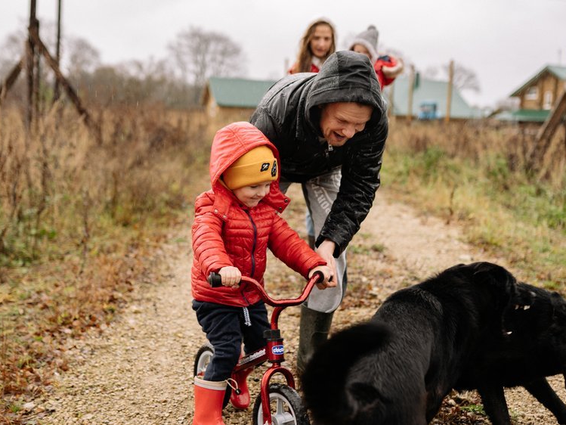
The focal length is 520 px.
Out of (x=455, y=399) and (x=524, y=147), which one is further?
(x=524, y=147)

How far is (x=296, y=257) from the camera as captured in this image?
106 inches

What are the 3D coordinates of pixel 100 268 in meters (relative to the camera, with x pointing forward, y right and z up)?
(5.22, -1.82, -0.56)

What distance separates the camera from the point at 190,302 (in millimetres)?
4944

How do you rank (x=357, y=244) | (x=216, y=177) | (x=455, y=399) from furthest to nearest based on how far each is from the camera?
1. (x=357, y=244)
2. (x=455, y=399)
3. (x=216, y=177)

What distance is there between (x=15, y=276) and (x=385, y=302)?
396cm

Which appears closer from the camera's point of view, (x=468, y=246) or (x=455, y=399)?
(x=455, y=399)

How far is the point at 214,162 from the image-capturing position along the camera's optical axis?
2498 mm

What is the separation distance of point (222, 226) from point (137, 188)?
4.97 metres

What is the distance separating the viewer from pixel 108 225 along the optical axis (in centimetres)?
666

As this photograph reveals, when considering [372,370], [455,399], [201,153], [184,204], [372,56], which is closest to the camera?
[372,370]

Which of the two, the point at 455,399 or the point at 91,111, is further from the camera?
the point at 91,111

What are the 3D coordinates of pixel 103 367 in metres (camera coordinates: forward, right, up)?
(3.70, -1.28, -1.10)

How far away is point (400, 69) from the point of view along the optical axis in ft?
18.8

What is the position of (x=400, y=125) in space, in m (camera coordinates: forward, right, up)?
(14.52, 3.32, 2.47)

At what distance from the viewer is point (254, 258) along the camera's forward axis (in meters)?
2.66

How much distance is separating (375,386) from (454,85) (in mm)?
51317

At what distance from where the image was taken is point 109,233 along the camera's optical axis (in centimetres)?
645

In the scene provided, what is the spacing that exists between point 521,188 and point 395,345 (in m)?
6.81

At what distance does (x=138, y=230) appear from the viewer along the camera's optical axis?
6.69 metres

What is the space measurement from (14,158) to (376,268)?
4.14 meters

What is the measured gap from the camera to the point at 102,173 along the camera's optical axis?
6.83 meters

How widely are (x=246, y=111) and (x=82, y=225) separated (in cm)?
770
